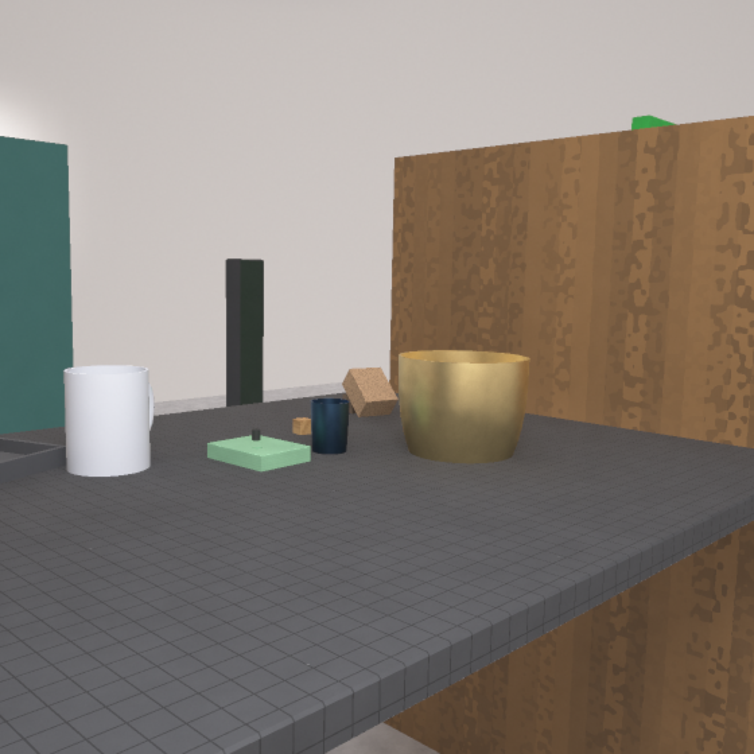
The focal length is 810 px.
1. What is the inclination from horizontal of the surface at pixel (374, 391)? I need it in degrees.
40 degrees
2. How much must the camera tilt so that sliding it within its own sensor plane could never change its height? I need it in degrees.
83 degrees
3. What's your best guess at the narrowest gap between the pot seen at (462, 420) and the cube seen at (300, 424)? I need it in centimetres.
15 cm
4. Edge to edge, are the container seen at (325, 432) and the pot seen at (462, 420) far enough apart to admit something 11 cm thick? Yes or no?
no
